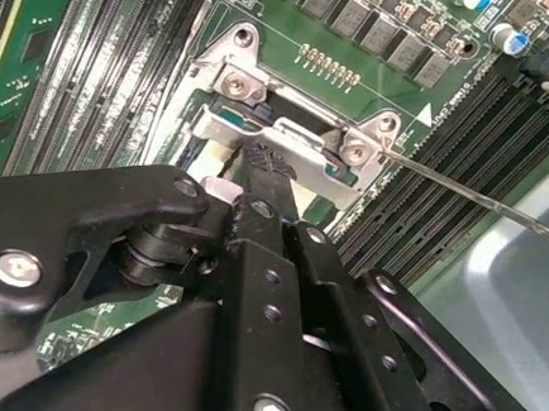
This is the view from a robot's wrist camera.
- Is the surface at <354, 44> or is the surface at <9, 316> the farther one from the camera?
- Between the surface at <9, 316> and the surface at <354, 44>, the one that lies farther from the camera is the surface at <354, 44>.
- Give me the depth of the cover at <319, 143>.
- The cover at <319, 143> is at a depth of 16.4 cm.
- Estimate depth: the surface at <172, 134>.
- The camera sees the surface at <172, 134> at a depth of 16.5 cm.
